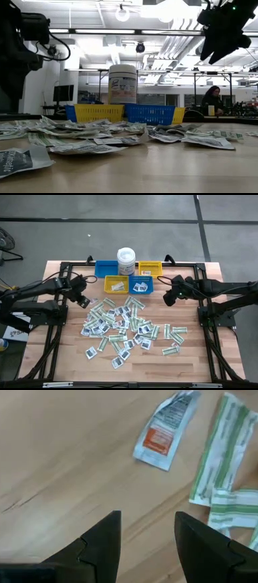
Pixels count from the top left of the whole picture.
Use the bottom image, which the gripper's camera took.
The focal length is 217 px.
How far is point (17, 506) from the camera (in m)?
0.158
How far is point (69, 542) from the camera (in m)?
0.168
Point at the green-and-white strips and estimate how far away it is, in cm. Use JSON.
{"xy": [222, 445], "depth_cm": 17.0}
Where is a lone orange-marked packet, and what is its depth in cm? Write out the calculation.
Location: (164, 429)
Opposite edges: (149, 464), (181, 390)
Apparent size = sqrt((181 - 149)^2 + (464 - 390)^2) = 81 px
Physical size: about 5.9 cm
Distance = focal length * physical size / apparent size = 217 * 5.9 / 81 = 15.8 cm
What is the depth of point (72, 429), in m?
0.155
